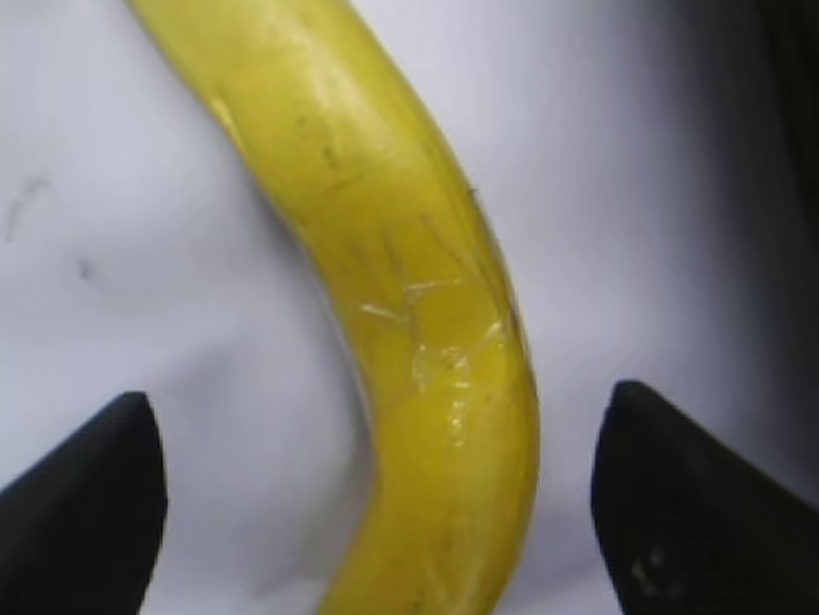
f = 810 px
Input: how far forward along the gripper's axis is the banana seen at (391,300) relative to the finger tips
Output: 12 millimeters
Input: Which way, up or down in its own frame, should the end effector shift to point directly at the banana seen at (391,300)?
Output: up
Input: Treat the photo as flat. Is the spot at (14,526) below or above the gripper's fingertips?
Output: below
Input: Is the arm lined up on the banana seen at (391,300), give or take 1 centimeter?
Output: no
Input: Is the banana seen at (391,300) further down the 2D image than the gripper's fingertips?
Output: no
